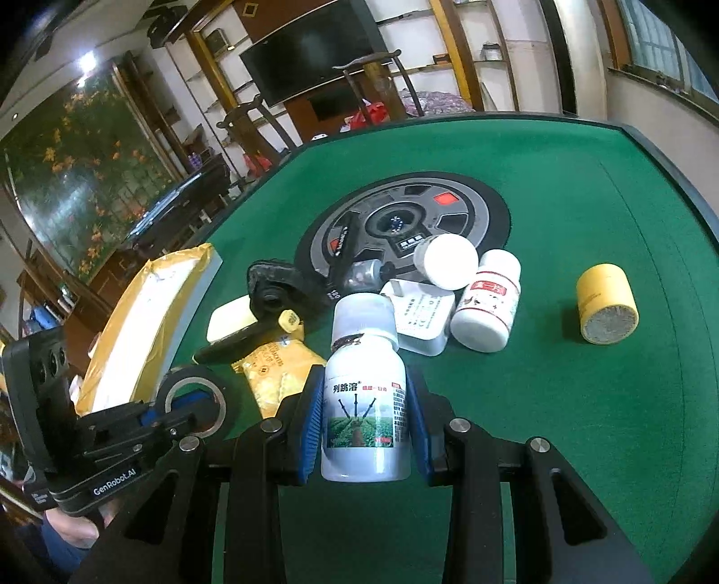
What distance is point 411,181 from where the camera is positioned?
328mm

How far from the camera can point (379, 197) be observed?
0.326 meters

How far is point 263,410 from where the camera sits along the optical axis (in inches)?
6.74

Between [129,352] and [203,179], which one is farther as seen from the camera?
[203,179]

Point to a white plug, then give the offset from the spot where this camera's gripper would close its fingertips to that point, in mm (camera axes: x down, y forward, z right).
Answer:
(422, 319), offset (-29, 44, 38)

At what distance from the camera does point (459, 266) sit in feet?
0.556

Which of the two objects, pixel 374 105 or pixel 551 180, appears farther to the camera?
pixel 374 105

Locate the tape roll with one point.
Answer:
(193, 393)

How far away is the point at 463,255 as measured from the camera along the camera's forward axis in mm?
170

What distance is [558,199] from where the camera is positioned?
0.221 meters

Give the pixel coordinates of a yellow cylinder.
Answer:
[606, 303]

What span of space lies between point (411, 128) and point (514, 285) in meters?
0.487

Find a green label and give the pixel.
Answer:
[366,404]

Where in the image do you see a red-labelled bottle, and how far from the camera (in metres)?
(487, 301), 0.152 metres

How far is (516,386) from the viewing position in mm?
142

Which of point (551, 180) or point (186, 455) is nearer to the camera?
point (186, 455)

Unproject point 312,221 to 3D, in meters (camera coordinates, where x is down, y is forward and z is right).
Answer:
(-0.113, 0.347, -0.063)

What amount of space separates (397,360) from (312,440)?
0.047m

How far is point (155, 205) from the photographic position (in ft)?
5.221

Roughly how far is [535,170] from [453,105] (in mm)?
1748

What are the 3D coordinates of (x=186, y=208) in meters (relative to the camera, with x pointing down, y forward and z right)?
(-0.656, 1.490, -1.150)

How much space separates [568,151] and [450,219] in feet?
0.827
